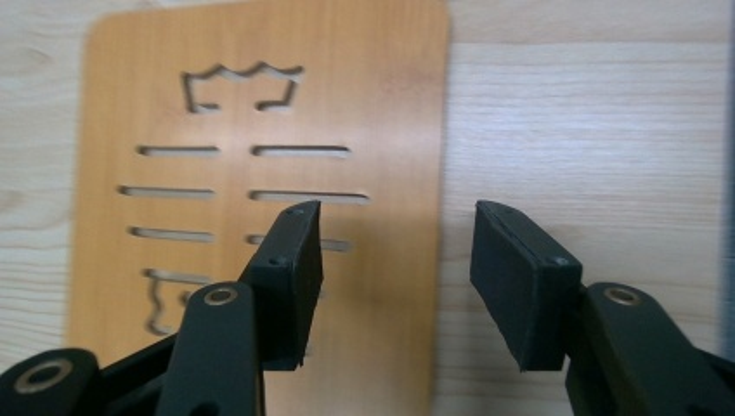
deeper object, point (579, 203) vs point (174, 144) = point (174, 144)
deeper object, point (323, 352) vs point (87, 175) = point (87, 175)
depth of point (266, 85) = 13.1 centimetres
